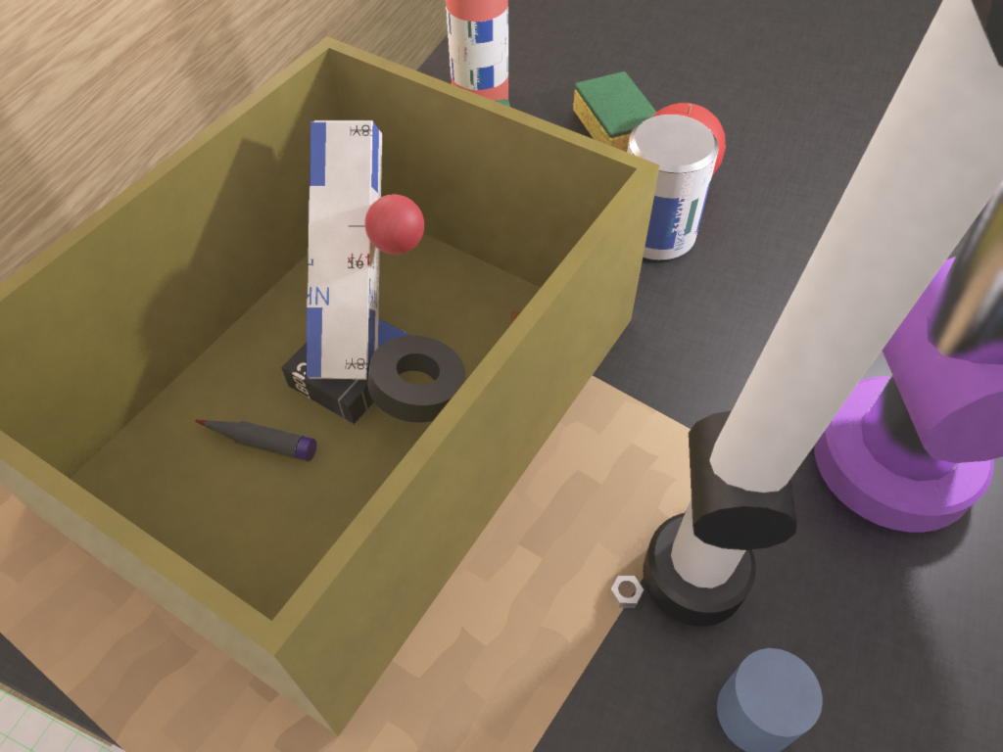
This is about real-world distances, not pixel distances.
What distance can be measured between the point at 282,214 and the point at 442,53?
1.177ft

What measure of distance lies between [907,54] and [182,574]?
939 millimetres

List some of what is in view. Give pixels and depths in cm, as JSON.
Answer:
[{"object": "can", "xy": [676, 180], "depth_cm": 66.5}, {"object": "box", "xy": [342, 250], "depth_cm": 60.1}]

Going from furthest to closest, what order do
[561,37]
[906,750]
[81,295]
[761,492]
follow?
1. [561,37]
2. [81,295]
3. [906,750]
4. [761,492]

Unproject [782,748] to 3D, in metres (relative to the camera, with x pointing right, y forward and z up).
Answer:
(0.170, 0.494, -0.226)

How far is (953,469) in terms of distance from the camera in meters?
0.576

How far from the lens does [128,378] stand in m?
0.625

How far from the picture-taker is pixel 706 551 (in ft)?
1.605

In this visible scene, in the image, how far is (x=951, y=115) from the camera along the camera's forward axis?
237 millimetres

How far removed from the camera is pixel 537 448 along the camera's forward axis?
623 mm

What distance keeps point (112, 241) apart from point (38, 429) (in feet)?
0.470

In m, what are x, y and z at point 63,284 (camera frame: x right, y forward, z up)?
(-0.288, 0.535, 0.060)

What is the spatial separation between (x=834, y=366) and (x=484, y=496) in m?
0.283

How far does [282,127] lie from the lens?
0.649m

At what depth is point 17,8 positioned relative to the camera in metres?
0.777

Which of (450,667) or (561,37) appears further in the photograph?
(561,37)

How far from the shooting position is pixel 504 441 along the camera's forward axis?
54.0 centimetres

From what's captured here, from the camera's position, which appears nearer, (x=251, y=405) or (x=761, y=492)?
(x=761, y=492)
